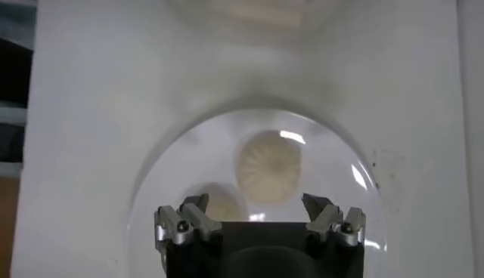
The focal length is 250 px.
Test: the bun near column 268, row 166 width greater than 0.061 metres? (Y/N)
Y
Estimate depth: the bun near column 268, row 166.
Approximately 0.299 metres
